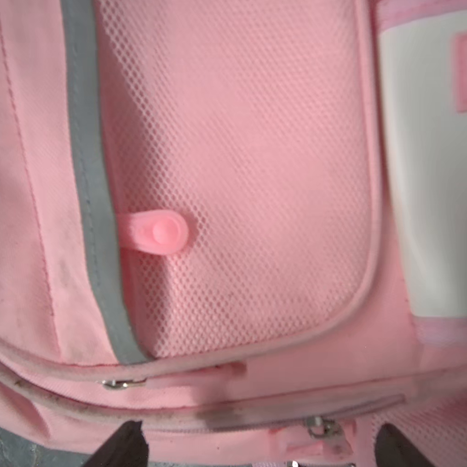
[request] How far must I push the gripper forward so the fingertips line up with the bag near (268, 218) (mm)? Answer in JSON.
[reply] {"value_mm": 37}
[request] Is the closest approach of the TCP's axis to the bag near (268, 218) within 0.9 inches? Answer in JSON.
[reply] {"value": false}
